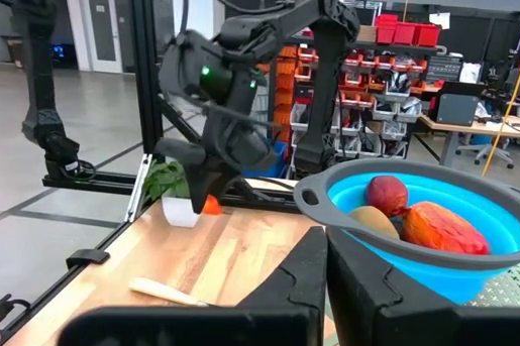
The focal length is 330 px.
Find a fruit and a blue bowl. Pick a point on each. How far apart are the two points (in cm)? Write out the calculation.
Fruit: at (438, 230), depth: about 30.4 cm
Blue bowl: at (513, 218), depth: about 31.7 cm
Difference in the image plane: about 8.0 cm
Depth difference = 31.7 - 30.4 = 1.3 cm
Straight-line distance = sqrt(difference in the image plane^2 + depth difference^2) = sqrt(8.0^2 + 1.3^2) = 8.1 cm
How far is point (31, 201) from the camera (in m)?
2.288
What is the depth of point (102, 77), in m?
5.448
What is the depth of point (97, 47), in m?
5.227
